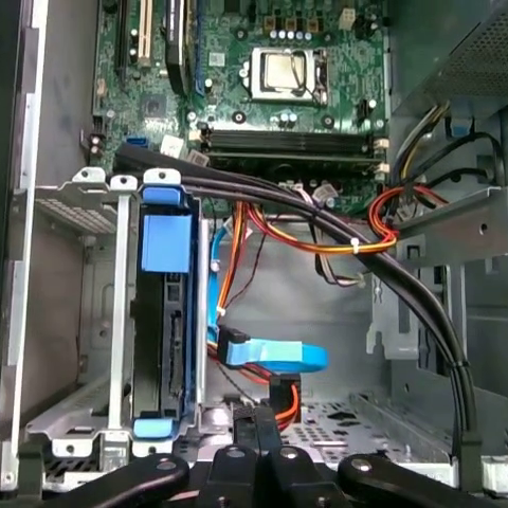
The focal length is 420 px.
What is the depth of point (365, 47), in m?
0.359
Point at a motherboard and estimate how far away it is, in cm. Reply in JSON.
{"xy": [266, 89], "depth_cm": 34.5}
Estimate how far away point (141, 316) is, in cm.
19.4
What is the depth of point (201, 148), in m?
0.339
